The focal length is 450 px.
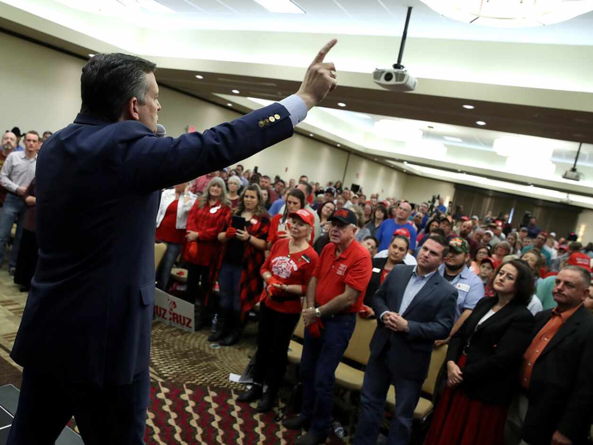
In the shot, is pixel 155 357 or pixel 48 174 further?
pixel 155 357

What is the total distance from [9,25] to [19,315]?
254 inches

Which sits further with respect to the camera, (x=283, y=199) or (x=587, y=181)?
(x=587, y=181)

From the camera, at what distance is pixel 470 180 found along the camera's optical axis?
2476 cm

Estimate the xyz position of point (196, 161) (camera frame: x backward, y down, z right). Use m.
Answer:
(-1.14, -0.15, -0.25)

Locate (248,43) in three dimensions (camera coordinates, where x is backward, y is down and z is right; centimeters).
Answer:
(-858, -342, -91)

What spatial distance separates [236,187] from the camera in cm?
576

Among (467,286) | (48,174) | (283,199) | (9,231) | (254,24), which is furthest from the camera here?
(254,24)

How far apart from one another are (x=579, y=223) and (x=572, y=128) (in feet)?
64.2

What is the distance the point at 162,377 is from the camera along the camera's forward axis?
146 inches

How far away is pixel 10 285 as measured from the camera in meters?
5.02

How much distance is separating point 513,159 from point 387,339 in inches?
323

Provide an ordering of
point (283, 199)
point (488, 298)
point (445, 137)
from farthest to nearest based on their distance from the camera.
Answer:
point (445, 137) → point (283, 199) → point (488, 298)

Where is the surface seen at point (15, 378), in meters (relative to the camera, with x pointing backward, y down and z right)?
(-3.12, 1.09, -1.97)

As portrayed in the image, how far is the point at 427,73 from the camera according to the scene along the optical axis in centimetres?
715

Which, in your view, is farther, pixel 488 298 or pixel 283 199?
pixel 283 199

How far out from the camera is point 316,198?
9175mm

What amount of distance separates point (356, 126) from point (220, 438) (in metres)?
15.3

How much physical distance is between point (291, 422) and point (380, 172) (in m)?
21.9

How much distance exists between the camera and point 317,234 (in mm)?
5366

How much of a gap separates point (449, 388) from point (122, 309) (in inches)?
96.3

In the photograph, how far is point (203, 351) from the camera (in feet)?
14.4

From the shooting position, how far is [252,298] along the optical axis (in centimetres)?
441
